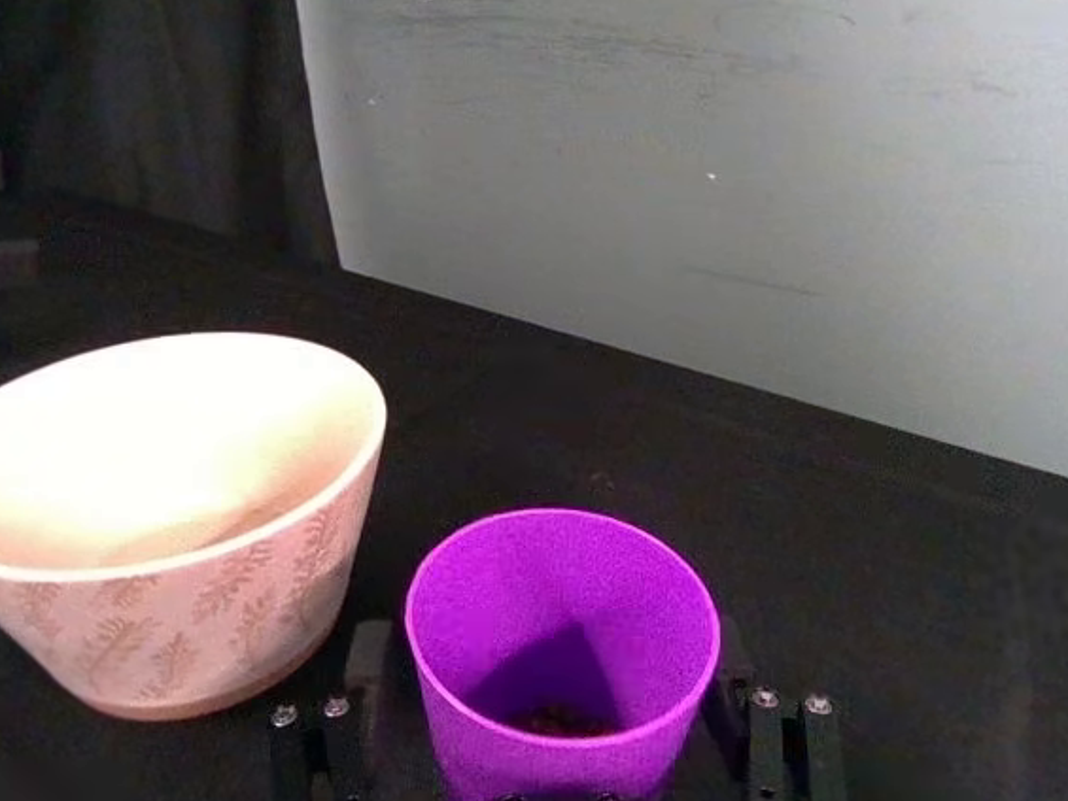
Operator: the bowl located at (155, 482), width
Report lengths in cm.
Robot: 12.9 cm.
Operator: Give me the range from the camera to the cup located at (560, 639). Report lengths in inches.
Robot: 6.5 in.
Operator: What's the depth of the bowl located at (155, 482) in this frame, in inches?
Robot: 11.0 in.
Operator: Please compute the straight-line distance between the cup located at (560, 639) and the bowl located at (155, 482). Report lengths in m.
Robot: 0.184 m.
